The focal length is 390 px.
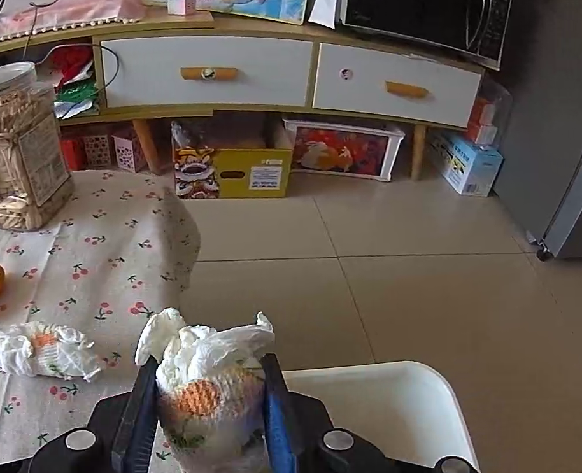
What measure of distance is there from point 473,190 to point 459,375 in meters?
0.69

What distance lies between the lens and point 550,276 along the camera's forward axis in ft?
3.02

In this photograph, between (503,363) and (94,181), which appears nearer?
(94,181)

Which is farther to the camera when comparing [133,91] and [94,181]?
[133,91]

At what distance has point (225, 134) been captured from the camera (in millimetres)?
993

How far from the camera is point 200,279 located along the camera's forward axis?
2.383ft

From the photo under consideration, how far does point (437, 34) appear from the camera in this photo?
805 mm

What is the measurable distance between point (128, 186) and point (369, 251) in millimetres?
598

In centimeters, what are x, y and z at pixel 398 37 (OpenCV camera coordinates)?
(28.5, -48.8, 86.3)

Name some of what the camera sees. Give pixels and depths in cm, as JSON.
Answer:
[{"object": "crumpled white tissue", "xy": [212, 384], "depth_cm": 9.3}, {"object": "white trash bin", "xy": [435, 396], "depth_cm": 32.2}, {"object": "sideboard", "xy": [212, 72], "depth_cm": 81.2}]

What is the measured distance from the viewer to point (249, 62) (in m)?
0.82

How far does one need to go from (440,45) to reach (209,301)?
0.79 m

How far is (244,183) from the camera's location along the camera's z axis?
3.015ft

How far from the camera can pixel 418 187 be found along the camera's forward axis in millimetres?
1127

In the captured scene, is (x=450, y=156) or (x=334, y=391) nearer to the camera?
(x=334, y=391)

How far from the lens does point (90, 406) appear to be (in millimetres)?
208

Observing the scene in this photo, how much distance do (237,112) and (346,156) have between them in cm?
33.2

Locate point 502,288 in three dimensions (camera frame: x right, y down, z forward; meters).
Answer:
(0.521, 0.111, 0.849)
